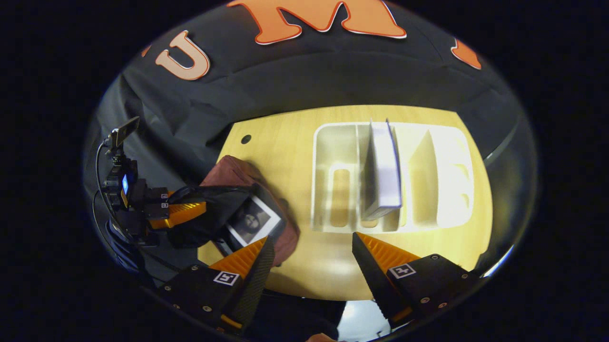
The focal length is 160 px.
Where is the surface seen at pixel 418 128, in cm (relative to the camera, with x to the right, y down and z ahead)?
(22.5, -10.5, 22.6)

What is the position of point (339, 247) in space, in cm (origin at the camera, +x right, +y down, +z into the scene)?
(8.9, 21.3, 34.6)

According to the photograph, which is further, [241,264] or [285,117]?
[285,117]

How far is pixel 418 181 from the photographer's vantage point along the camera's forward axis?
0.300 meters

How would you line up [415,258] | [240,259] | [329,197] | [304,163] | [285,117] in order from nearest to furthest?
[415,258]
[240,259]
[329,197]
[304,163]
[285,117]

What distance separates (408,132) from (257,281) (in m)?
0.351

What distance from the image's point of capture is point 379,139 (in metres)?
0.188

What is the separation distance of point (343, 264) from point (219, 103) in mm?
791

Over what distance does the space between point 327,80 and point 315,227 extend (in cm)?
45.7

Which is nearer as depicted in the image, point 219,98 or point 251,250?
point 251,250

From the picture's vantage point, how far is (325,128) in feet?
0.962

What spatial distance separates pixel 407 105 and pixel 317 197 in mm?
522

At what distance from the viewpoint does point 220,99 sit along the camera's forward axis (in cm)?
47.7

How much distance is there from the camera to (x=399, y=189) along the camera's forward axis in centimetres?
15.7

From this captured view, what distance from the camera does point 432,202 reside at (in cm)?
21.5

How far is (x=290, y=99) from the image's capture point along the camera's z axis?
0.494 metres

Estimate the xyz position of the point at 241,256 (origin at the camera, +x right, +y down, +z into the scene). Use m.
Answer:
(-0.050, 0.073, 0.096)

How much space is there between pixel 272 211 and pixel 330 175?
19.8cm

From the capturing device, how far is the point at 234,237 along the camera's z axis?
15.95 inches

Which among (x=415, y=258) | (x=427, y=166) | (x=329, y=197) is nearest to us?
(x=415, y=258)

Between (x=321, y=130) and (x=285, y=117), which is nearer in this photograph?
(x=321, y=130)

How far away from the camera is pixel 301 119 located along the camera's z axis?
57.3cm

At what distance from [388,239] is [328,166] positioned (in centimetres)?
28.3
